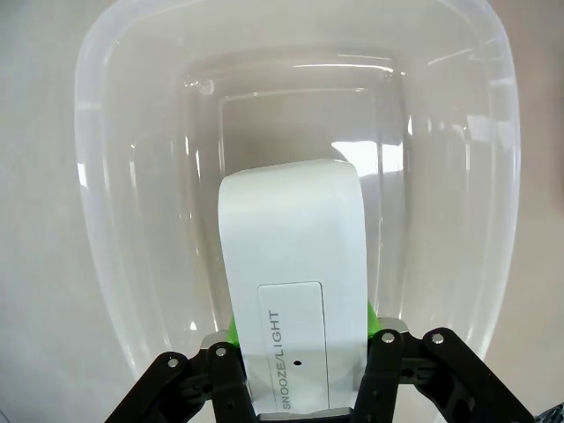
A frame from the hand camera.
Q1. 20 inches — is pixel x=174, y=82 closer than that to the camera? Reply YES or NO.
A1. YES

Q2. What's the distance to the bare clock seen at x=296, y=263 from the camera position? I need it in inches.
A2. approx. 3.9 inches

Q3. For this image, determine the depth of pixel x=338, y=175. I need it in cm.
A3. approx. 9.6 centimeters

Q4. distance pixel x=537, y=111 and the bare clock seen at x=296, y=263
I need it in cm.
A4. approx. 26.6 centimeters

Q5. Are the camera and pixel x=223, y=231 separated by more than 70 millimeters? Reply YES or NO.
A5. YES

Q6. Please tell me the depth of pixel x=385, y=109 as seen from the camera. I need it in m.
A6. approx. 0.216 meters

